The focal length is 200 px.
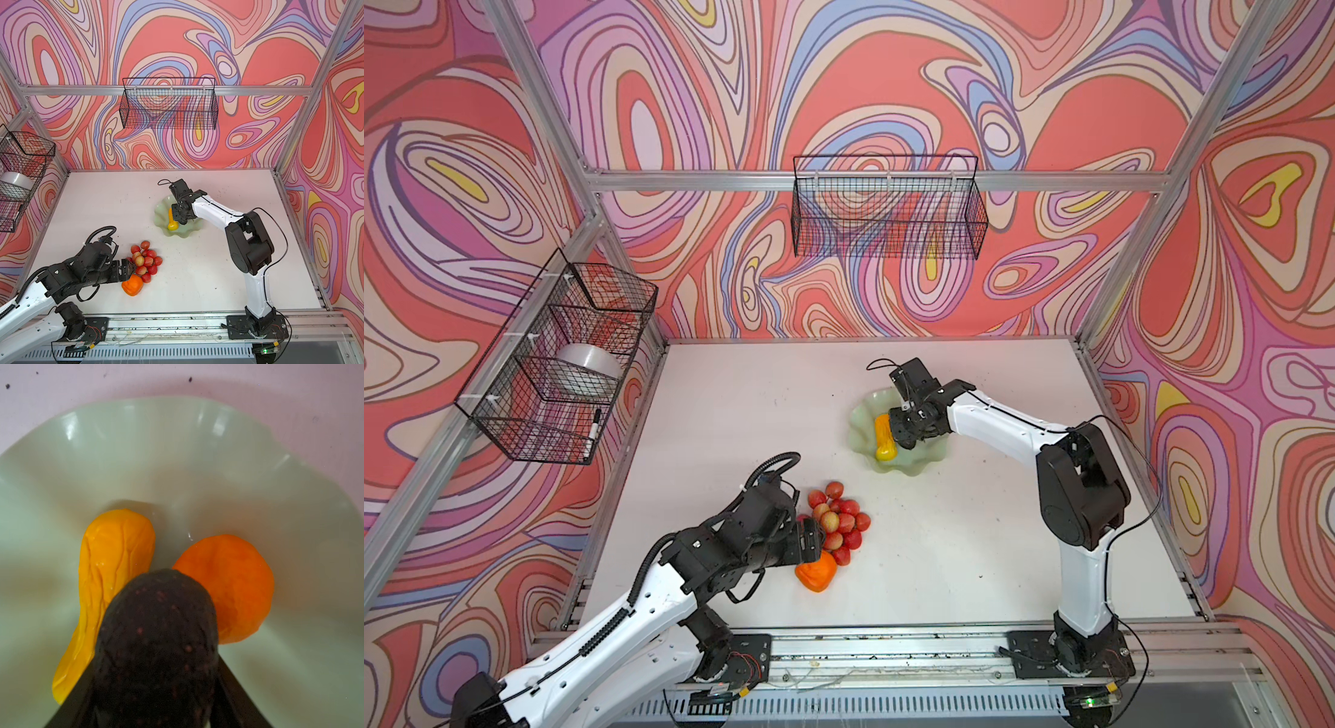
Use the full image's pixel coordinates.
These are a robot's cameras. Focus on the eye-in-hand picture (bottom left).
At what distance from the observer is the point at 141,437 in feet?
0.344

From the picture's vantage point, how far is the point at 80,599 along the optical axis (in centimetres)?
11.8

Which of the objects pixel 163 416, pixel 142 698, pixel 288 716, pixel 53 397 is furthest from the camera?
pixel 53 397

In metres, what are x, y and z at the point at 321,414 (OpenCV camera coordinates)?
(0.100, -0.090, 0.164)

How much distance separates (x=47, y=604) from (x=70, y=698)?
10.0 centimetres

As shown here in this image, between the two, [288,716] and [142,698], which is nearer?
[142,698]

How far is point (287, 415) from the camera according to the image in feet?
0.533

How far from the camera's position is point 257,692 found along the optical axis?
0.135 metres

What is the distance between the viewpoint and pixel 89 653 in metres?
0.113

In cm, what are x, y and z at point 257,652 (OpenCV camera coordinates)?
(4.8, 6.5, 14.2)

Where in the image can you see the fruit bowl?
[314,522]

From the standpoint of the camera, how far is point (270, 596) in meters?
0.121

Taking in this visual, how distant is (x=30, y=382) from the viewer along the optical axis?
0.154 metres

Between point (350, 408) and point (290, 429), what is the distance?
0.139 ft

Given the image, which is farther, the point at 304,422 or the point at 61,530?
the point at 304,422

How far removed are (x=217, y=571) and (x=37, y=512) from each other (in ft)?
0.371

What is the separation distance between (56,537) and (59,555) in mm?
14

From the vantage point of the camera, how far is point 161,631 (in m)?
0.066
